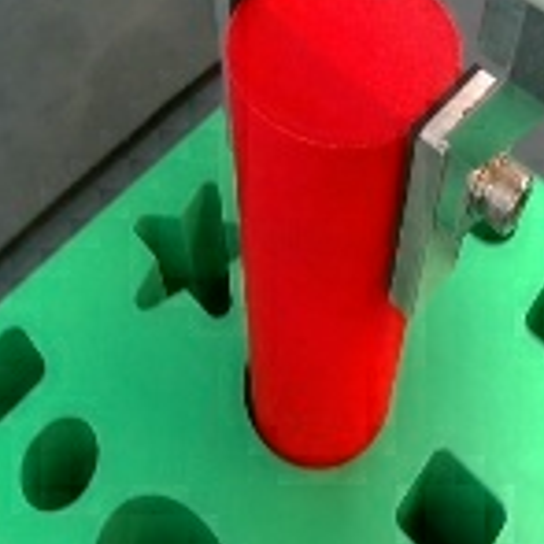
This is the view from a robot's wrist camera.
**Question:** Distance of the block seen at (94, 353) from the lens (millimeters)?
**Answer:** 220

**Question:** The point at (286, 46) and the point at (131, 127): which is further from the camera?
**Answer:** point at (131, 127)

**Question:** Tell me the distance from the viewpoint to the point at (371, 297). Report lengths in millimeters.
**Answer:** 139

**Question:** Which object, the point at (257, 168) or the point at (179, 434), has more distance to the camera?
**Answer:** point at (179, 434)

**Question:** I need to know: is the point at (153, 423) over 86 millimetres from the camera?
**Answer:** yes

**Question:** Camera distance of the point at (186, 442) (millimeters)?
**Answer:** 199

